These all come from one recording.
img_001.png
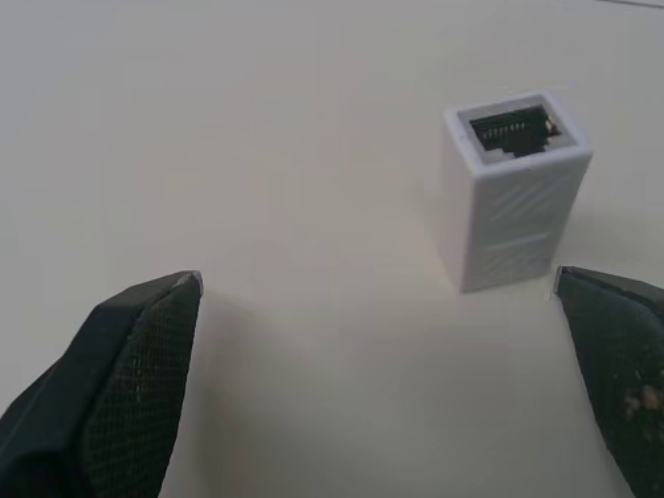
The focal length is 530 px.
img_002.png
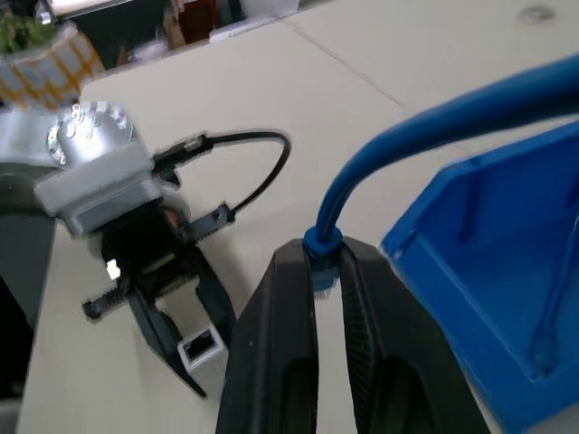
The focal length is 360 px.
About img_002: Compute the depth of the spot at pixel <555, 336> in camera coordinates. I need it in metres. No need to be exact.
about 0.20 m
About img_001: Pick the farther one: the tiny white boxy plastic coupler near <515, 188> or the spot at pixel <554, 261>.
the spot at pixel <554, 261>
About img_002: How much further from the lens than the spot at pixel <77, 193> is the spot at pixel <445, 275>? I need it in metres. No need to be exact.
about 0.04 m
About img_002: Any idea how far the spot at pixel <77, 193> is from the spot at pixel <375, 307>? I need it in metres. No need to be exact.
about 0.14 m
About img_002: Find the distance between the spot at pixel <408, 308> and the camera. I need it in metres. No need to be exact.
about 0.07 m
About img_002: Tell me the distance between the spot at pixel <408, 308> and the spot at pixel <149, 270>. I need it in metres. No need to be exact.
about 0.16 m
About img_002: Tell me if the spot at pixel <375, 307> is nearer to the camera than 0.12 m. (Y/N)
Y
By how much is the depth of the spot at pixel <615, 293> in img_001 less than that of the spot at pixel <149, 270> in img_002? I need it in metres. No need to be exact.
0.12 m
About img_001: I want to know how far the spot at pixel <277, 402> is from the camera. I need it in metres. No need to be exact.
about 0.10 m
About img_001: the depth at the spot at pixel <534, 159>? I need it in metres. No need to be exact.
about 0.08 m
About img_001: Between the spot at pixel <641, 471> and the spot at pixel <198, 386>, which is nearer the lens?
the spot at pixel <641, 471>
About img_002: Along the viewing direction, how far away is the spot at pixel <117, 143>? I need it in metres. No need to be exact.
about 0.22 m
